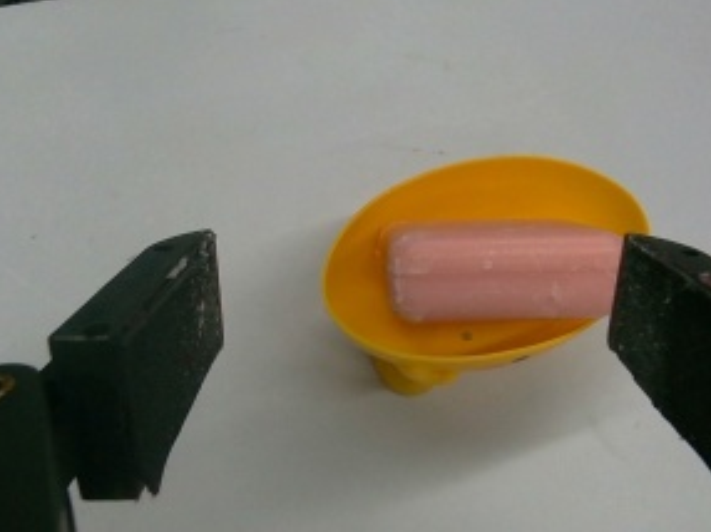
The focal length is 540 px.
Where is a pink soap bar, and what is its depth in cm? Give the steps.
Location: (473, 269)
Endpoints: (504, 222), (504, 319)
Apparent size = 319 − 222 = 97 px
Actual size ≈ 3.0 cm
Depth = focal length × actual size / apparent size = 540 × 3.0 / 97 = 16.7 cm
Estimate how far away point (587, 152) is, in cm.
29.8
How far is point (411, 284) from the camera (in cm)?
16.2
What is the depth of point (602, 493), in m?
0.201
